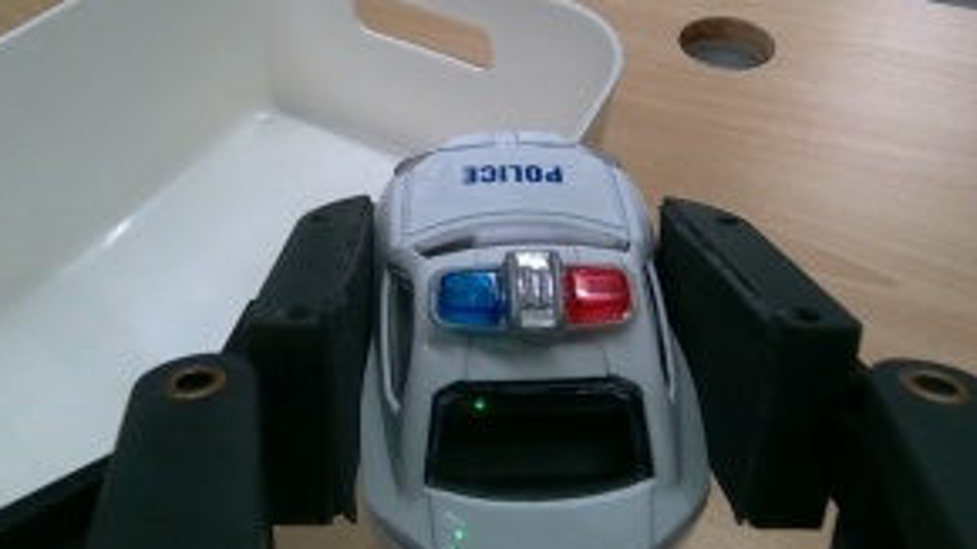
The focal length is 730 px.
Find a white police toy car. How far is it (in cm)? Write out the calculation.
Location: (530, 426)
Edges: (368, 367), (682, 358)
Apparent size = √((682 − 368)² + (367 − 358)²) = 314 px
Real size ≈ 3.8 cm
Distance = focal length × real size / apparent size = 730 × 3.8 / 314 = 8.8 cm
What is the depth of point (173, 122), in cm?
33.0
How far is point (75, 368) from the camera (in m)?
0.273
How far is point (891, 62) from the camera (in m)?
0.370
